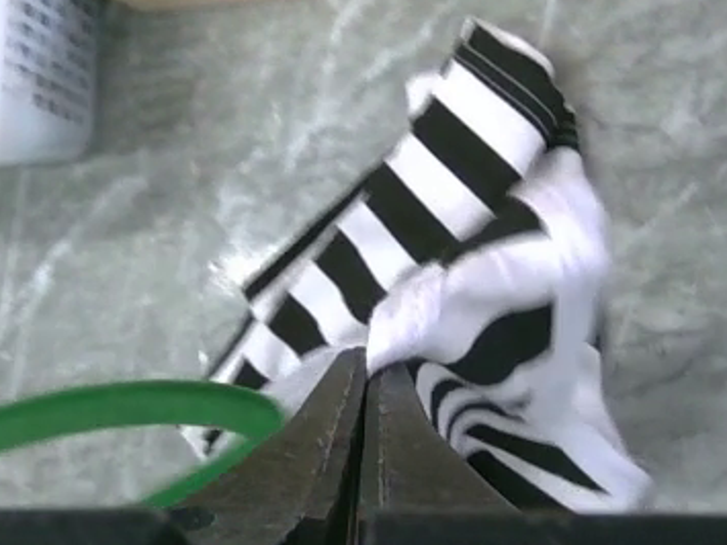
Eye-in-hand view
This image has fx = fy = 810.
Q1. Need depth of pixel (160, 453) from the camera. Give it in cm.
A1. 44.5cm

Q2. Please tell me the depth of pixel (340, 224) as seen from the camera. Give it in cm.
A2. 37.5cm

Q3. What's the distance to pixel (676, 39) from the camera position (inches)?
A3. 13.5in

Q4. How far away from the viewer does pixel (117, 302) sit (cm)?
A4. 46.3cm

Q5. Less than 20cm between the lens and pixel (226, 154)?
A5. nope

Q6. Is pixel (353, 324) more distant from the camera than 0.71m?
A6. nope

